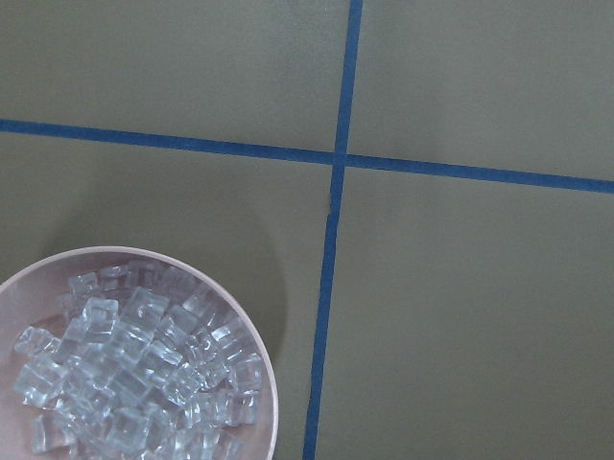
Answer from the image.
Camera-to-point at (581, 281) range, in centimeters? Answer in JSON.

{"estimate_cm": 36.8}

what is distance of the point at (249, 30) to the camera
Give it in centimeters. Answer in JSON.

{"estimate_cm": 35.8}

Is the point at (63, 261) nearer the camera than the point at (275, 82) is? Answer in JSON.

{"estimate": true}

